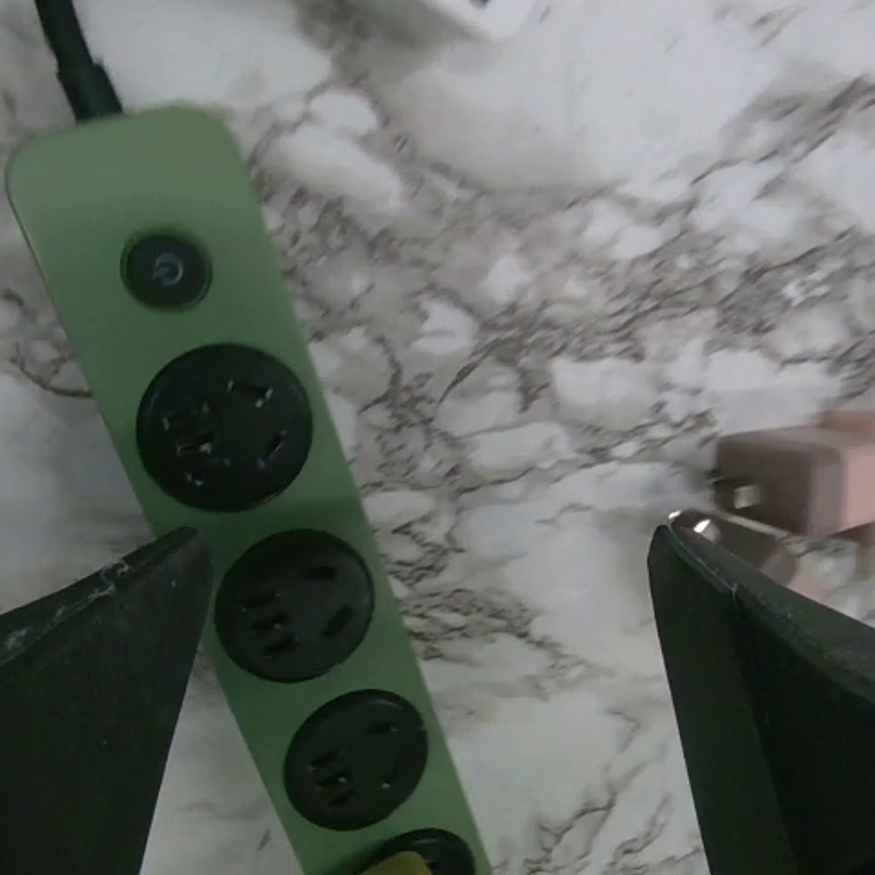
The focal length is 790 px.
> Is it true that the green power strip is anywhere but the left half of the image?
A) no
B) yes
A
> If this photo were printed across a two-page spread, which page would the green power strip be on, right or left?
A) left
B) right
A
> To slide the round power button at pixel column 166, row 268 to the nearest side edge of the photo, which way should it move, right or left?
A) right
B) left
B
